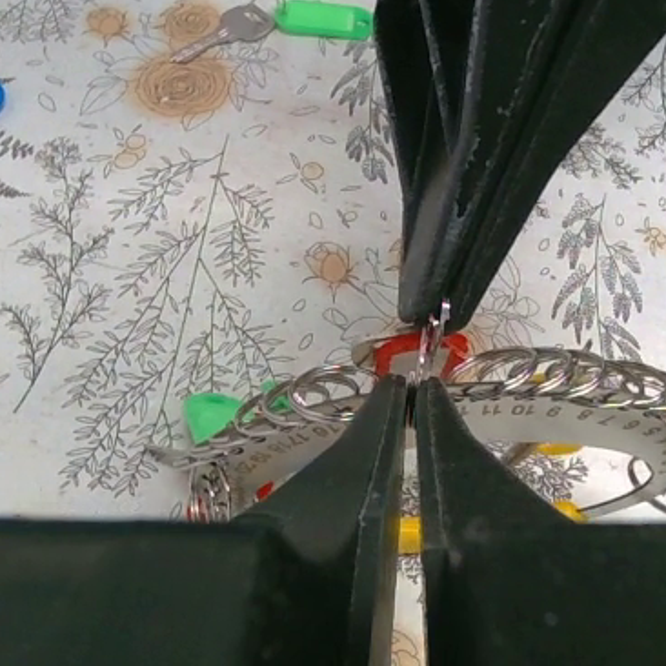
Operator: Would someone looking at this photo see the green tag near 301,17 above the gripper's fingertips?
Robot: yes
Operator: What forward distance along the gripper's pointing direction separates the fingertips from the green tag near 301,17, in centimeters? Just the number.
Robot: 23.9
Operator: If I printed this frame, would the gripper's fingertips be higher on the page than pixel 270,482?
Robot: yes
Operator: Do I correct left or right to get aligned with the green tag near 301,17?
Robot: left
